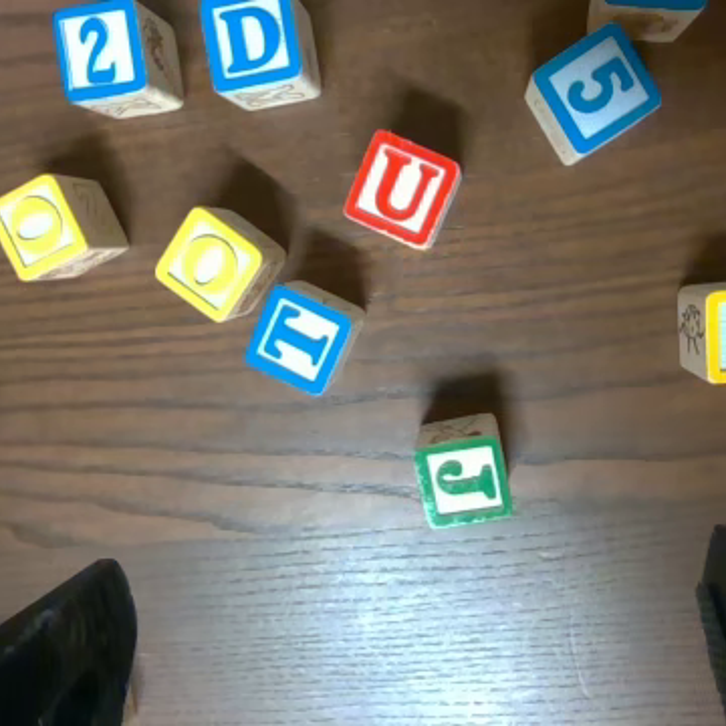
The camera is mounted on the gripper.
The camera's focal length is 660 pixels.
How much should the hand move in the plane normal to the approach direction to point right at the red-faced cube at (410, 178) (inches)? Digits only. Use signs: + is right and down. [0.1, -1.4]
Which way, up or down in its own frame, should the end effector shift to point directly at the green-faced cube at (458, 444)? down
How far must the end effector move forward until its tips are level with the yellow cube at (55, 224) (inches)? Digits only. 6.1
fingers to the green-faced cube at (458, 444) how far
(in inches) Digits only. 5.2
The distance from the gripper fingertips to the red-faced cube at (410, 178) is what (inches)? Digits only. 5.9
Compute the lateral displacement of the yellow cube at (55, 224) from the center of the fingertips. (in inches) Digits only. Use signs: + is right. -4.7
